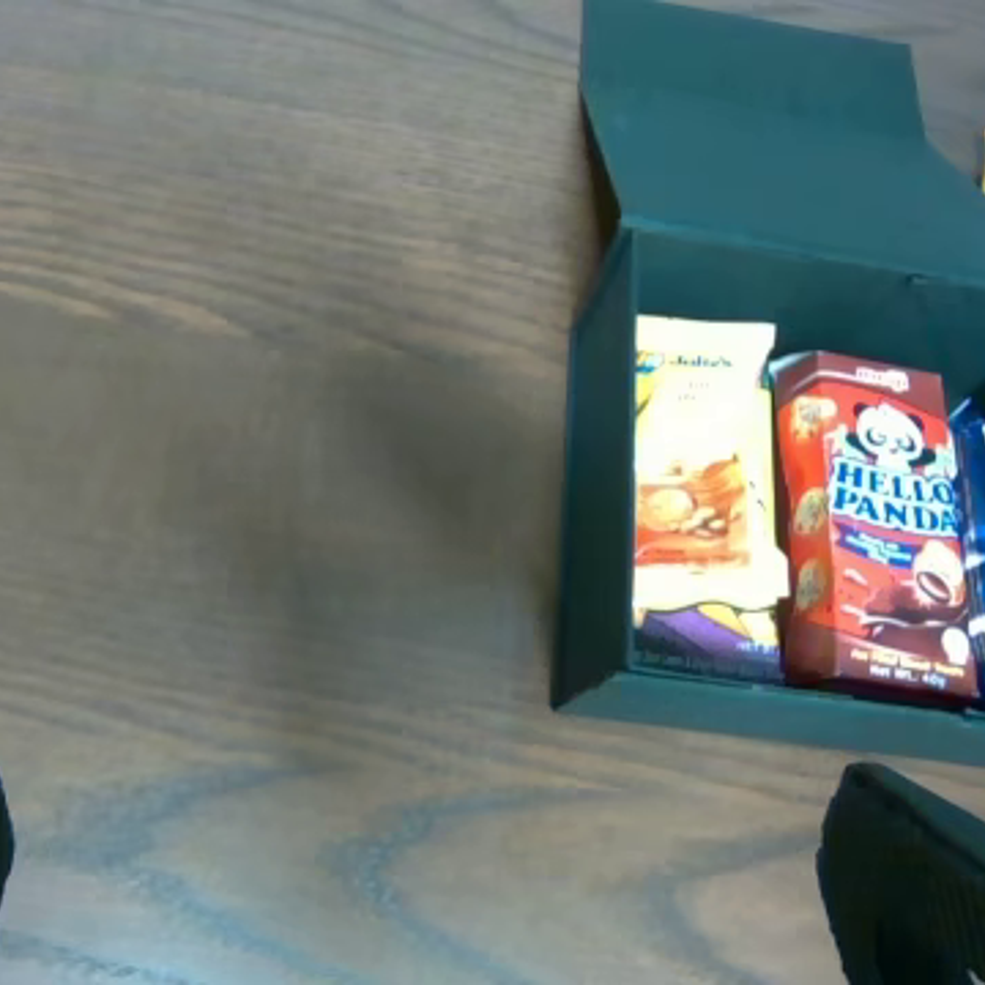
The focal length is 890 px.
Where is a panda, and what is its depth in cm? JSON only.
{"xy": [885, 439], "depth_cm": 36.1}
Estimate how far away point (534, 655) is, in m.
0.361
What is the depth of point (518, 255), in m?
0.438
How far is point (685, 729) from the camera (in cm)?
35.6
